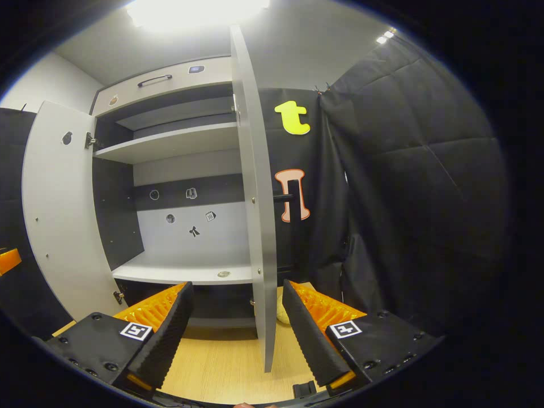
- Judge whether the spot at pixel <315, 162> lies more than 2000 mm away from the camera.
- no
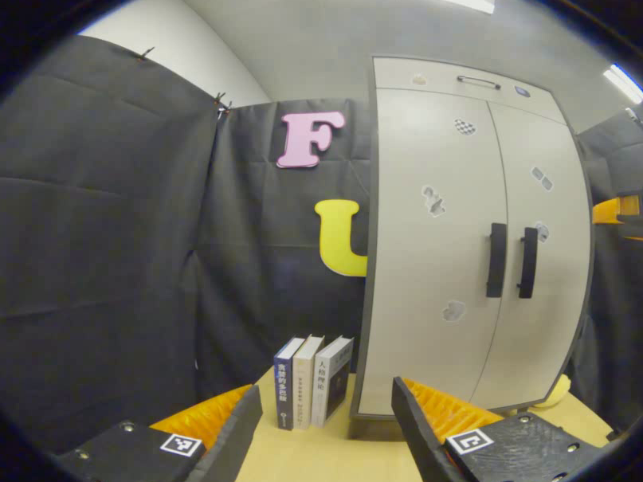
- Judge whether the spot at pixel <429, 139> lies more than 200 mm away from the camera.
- yes
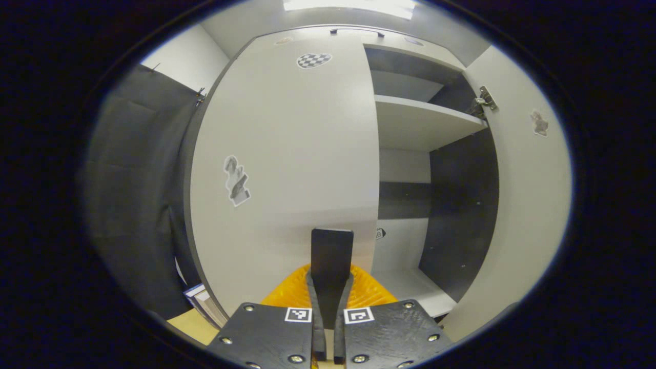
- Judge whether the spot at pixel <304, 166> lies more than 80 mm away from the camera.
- yes
